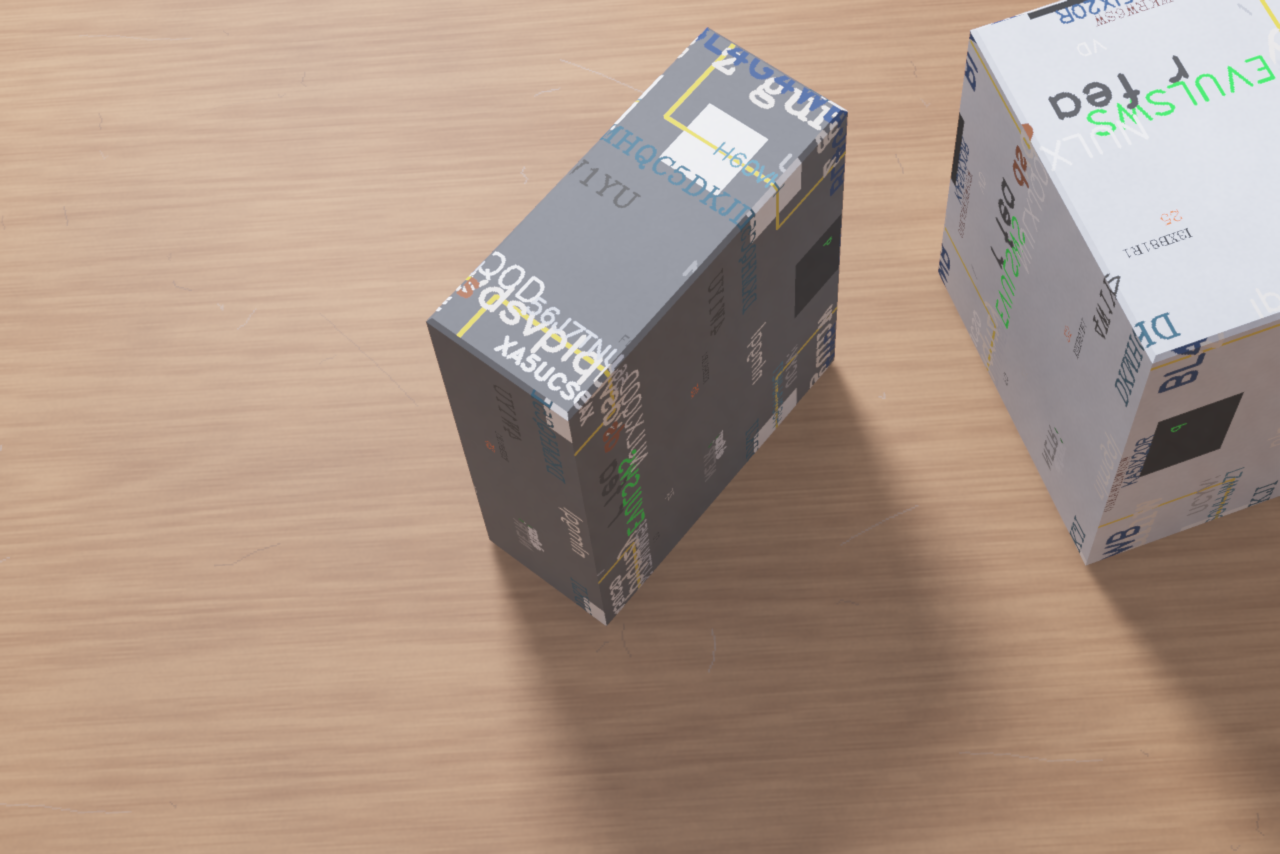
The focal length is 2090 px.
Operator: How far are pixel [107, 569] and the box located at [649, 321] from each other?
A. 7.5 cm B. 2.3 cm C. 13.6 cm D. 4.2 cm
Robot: C. 13.6 cm
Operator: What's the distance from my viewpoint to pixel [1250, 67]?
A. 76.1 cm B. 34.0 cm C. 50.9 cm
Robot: B. 34.0 cm
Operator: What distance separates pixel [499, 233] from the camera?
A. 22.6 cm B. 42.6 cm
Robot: B. 42.6 cm
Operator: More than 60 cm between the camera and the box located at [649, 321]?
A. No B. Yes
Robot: A. No
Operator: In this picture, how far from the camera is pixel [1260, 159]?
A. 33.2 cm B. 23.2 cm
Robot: A. 33.2 cm
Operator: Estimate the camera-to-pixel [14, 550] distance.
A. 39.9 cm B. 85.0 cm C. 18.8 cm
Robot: A. 39.9 cm
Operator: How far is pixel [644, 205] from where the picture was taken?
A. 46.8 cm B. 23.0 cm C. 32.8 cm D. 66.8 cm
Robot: C. 32.8 cm
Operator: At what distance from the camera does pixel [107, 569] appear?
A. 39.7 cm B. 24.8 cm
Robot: A. 39.7 cm
